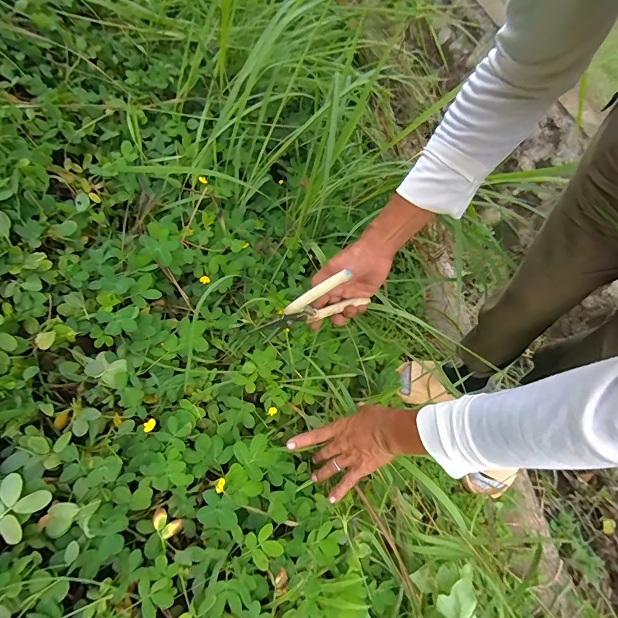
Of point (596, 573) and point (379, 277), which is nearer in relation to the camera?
point (379, 277)

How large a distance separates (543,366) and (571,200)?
352 millimetres

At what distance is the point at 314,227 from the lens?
748 millimetres

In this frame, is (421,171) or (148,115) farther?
(148,115)

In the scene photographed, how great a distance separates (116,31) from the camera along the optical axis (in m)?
0.686

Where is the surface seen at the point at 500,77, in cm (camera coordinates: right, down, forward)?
(18.0, -21.7, 34.2)

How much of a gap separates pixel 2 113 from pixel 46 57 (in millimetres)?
178

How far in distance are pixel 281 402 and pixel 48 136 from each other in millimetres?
505

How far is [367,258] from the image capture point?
1.510 feet

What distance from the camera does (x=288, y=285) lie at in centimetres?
71.5

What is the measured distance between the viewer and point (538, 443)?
263 mm

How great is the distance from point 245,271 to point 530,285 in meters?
0.471

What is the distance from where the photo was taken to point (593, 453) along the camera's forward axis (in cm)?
23.2

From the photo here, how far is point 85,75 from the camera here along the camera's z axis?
0.570 metres

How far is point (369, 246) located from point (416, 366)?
573 mm

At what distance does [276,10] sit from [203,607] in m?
1.093

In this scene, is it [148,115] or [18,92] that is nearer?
[18,92]

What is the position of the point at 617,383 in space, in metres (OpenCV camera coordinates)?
(0.196, 0.047, 0.231)

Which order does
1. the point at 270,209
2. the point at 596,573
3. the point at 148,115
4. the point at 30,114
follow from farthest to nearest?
1. the point at 596,573
2. the point at 270,209
3. the point at 148,115
4. the point at 30,114

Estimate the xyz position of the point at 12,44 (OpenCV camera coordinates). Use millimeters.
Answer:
(-430, -383, 528)

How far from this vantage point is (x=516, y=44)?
304 millimetres

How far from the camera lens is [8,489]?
0.314 m

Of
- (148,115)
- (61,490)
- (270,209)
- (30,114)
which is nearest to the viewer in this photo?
(61,490)
